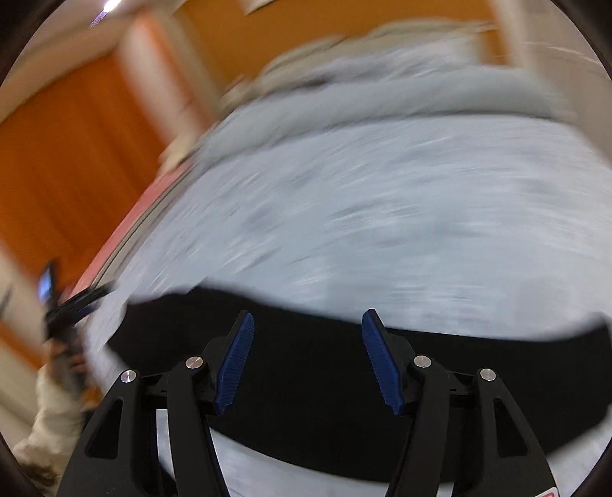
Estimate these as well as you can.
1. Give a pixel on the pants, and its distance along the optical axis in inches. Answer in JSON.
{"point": [306, 382], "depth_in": 9}
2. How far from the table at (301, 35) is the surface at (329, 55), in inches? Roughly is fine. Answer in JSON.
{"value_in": null}
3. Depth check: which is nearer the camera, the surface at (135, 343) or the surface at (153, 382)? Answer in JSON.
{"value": "surface at (153, 382)"}
